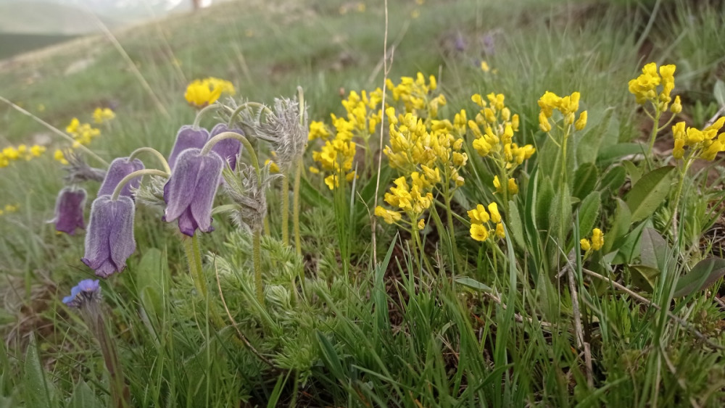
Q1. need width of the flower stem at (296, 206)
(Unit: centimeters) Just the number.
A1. 0.3

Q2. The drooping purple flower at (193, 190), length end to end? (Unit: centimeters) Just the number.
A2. 3.1

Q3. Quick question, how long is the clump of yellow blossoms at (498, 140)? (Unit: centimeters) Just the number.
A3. 4.5

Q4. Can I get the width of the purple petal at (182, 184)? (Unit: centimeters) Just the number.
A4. 1.0

